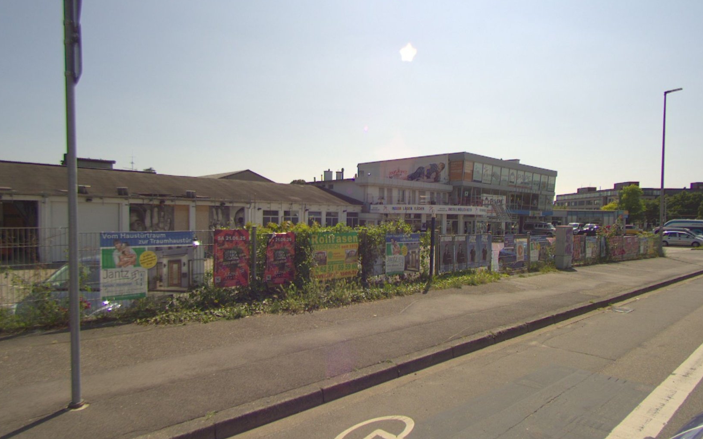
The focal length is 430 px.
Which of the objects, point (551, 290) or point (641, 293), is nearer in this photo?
point (551, 290)

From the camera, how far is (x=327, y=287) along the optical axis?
24.2 feet

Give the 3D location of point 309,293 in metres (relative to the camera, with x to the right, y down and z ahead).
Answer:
(-0.67, 1.15, 6.87)

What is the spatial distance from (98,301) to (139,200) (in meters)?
20.5

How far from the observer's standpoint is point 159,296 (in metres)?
5.81

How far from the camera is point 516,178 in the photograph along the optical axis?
217ft

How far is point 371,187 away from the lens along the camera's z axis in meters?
47.3

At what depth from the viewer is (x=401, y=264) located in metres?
9.19

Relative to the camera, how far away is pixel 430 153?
5967 cm

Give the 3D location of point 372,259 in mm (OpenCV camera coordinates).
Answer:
(409, 775, 8626)

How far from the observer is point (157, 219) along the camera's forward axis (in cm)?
2448

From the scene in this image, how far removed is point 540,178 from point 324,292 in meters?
72.9

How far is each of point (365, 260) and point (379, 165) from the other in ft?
193

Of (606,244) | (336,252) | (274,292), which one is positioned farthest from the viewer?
(606,244)

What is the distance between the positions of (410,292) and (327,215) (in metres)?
35.1

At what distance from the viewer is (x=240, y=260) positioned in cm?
653

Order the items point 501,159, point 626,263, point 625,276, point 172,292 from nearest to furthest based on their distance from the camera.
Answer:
point 172,292 → point 625,276 → point 626,263 → point 501,159

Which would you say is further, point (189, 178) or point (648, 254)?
point (189, 178)

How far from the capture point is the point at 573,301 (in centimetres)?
858

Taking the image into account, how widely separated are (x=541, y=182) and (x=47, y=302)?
76.6 metres

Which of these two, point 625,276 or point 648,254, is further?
point 648,254

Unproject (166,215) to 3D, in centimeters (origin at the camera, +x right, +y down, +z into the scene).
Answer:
(-1088, -24, 2483)

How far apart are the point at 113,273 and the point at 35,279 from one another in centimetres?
81
